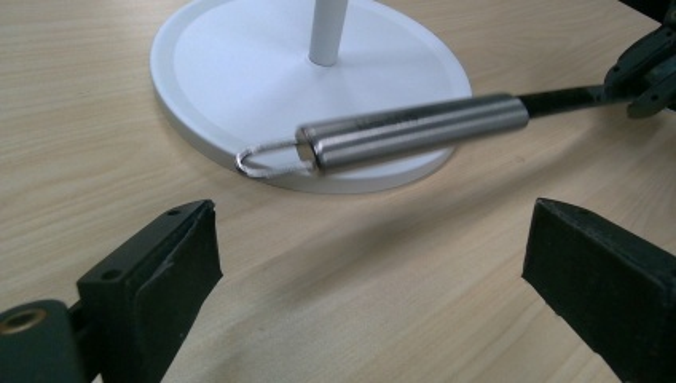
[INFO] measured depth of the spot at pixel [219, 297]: 14 cm
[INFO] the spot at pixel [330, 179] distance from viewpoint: 17 cm
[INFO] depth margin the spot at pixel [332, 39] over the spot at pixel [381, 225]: 4 cm
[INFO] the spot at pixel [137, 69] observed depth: 21 cm
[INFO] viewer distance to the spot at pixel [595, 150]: 24 cm
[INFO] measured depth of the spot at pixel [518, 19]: 36 cm
